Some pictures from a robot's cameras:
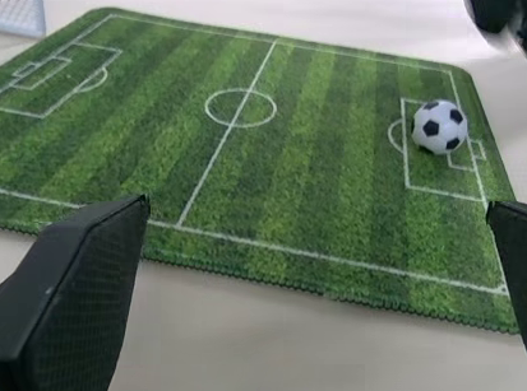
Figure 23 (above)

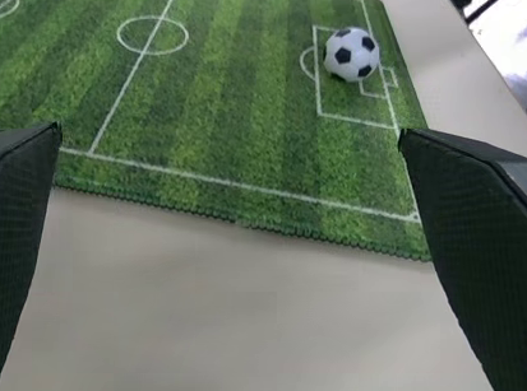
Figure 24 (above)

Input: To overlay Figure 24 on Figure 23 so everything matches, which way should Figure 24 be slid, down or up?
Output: Down
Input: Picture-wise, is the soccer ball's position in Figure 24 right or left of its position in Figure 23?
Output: Left
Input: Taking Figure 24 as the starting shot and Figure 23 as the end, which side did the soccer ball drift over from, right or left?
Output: Left
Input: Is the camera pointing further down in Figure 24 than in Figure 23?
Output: Yes
